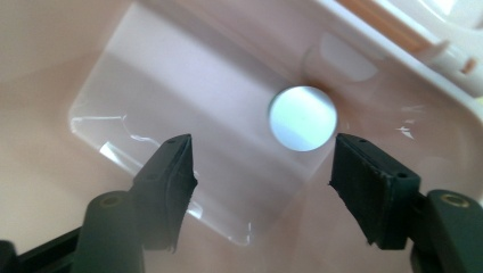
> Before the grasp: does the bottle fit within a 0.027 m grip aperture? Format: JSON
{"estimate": false}
